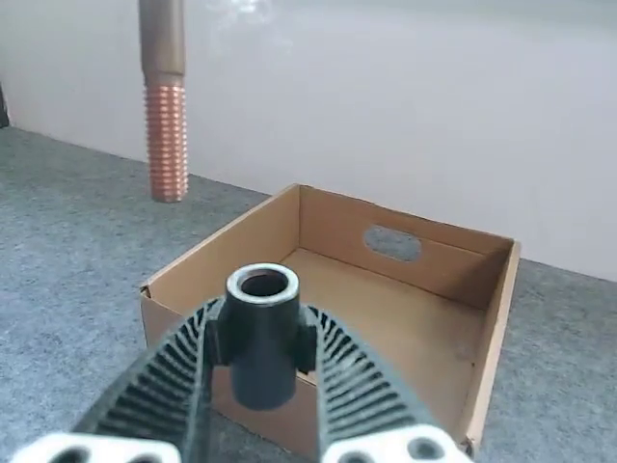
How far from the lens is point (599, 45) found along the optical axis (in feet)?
1.094

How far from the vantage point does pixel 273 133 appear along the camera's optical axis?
482mm

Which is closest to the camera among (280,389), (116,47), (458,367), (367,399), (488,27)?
(367,399)

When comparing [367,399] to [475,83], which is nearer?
[367,399]

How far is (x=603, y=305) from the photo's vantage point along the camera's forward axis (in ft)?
1.239

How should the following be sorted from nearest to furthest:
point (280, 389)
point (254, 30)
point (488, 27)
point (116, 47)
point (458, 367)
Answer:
point (280, 389) → point (458, 367) → point (488, 27) → point (254, 30) → point (116, 47)

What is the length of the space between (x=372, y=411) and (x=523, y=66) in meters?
0.361

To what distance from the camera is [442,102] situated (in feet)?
1.309

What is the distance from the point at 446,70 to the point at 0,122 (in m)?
0.635

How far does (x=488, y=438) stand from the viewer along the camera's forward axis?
0.837 feet

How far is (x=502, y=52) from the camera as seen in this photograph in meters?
0.362

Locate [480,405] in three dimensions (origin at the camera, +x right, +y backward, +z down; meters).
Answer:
(0.072, -0.192, 0.076)

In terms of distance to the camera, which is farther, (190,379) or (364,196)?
(364,196)

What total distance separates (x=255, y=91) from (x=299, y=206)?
0.153 meters

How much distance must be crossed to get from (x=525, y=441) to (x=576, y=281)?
0.692 ft

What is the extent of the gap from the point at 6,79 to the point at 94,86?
170 millimetres

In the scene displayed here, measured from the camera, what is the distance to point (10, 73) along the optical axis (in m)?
0.599

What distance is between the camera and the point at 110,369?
0.274 m

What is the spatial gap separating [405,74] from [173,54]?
346 mm

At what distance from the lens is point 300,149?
0.478m

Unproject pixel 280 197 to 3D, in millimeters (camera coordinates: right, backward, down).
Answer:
(-32, -366, -29)

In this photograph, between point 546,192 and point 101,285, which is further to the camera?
point 546,192

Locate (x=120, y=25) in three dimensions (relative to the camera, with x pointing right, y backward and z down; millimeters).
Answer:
(-223, -494, -234)
